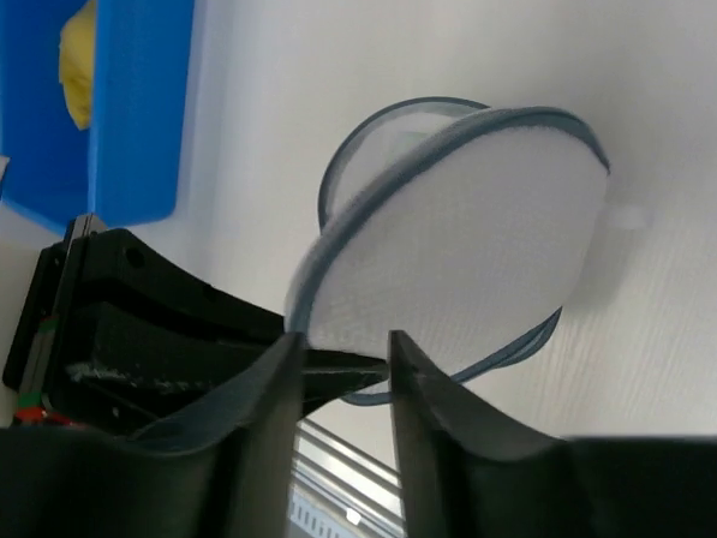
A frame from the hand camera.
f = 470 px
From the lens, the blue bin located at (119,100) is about 53 centimeters away.
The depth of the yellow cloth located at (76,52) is 68 centimeters.
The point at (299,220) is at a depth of 51 centimeters.
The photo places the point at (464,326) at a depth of 21 centimeters.
